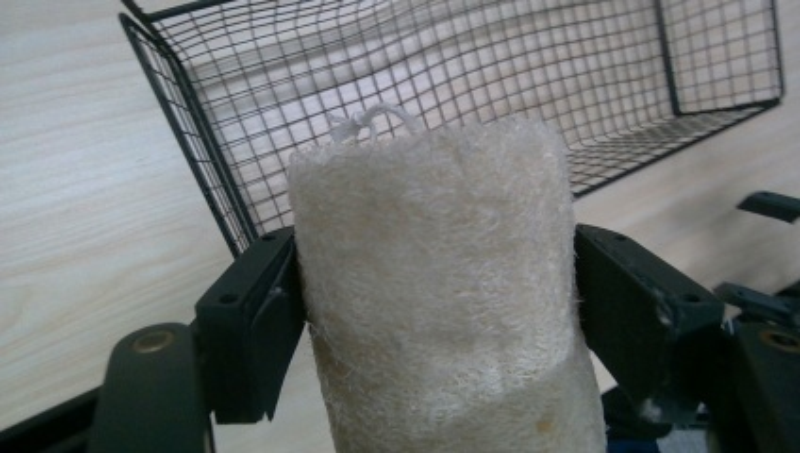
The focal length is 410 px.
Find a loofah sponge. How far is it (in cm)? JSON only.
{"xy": [434, 223], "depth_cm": 7.2}
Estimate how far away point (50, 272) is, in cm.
22.7
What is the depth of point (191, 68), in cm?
23.6
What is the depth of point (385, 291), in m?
0.075
